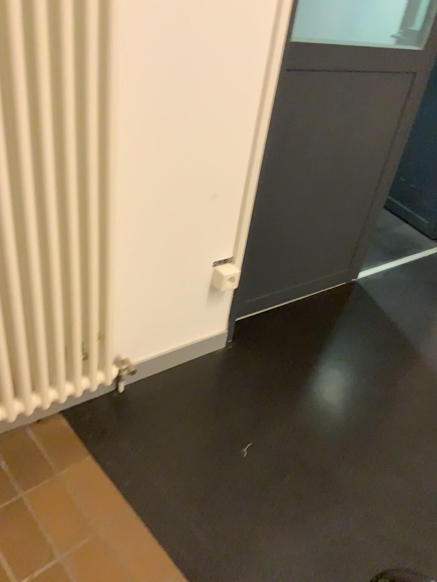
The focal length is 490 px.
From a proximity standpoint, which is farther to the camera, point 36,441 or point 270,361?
point 270,361

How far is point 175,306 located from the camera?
1601mm

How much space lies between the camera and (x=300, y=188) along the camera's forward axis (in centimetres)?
182

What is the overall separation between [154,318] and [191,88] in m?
0.71

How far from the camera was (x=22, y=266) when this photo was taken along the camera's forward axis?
111cm

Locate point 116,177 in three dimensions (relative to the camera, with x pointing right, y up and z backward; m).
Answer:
(-0.25, 0.27, -1.18)

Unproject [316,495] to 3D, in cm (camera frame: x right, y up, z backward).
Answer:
(27, -58, -138)

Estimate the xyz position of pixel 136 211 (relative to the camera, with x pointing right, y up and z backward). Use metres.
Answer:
(-0.22, 0.21, -1.30)

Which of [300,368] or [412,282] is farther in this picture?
[412,282]

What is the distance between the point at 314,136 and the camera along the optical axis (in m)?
1.71

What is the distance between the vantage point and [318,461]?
148 centimetres

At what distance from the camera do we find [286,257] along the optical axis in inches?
78.6

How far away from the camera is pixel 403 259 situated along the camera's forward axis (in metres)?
2.67

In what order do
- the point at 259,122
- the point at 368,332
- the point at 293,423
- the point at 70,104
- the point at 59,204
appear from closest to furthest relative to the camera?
the point at 70,104 → the point at 59,204 → the point at 259,122 → the point at 293,423 → the point at 368,332

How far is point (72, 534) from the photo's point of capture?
1.19 metres

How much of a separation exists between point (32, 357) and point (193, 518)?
59 centimetres

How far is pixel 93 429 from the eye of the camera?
1.46 metres

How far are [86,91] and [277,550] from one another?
1.16 m

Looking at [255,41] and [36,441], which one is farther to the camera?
[36,441]

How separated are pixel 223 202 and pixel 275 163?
1.02 ft

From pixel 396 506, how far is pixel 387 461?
0.52ft

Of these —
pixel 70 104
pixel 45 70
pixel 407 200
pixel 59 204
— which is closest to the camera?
pixel 45 70

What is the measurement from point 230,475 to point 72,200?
872 millimetres
